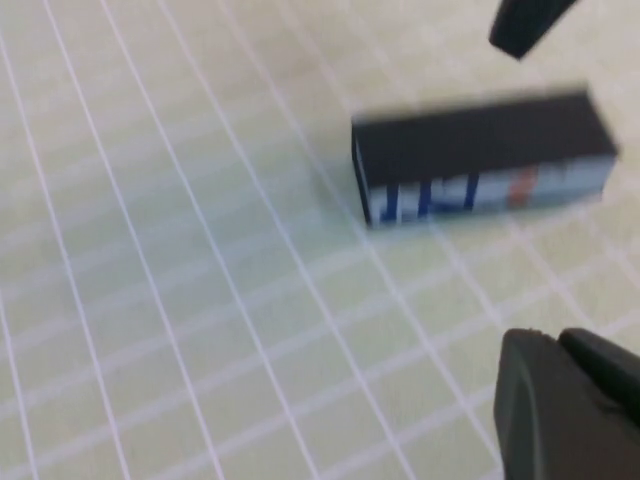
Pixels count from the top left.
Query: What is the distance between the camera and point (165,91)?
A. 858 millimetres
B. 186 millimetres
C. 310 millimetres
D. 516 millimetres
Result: D.
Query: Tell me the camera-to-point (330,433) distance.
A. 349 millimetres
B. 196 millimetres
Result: A.
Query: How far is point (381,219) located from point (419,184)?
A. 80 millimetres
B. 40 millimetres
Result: B.
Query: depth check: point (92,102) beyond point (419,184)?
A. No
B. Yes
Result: B.
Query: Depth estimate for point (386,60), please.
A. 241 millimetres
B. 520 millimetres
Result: B.
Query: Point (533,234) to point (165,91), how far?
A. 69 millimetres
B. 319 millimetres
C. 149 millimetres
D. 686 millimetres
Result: B.
